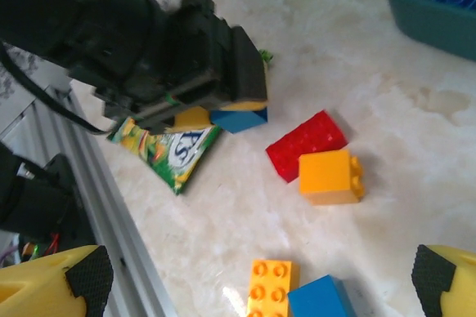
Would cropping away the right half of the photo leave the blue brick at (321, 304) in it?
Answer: No
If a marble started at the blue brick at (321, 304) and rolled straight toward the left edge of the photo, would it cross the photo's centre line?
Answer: Yes
